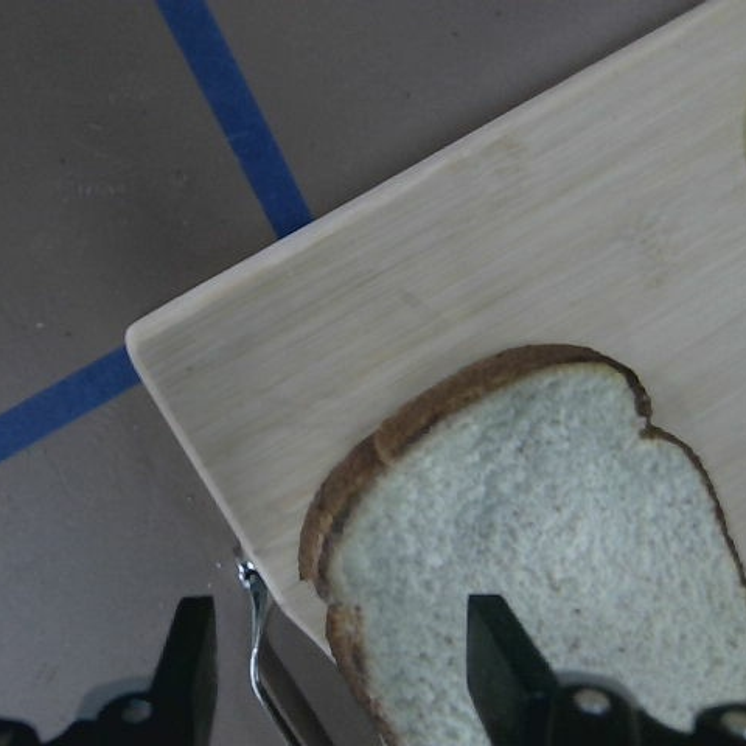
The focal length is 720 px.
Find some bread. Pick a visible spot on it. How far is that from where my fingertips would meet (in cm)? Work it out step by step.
Where the fingertips would meet: at (340, 638), depth ≈ 16.0 cm
Bread: at (526, 482), depth ≈ 17.1 cm
Forward = object depth - fingertip depth = 17.1 - 16.0 = 1.1 cm
Right of the fingertips ≈ 4.5 cm
Down from the fingertips ≈ -3.3 cm
Straight-line distance = √(forward² + right² + down²) = √(1.1² + 4.5² + (-3.3)²) = 5.7 cm
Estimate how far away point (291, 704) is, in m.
0.202
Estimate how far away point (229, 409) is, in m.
0.165
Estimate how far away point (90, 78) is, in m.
0.158
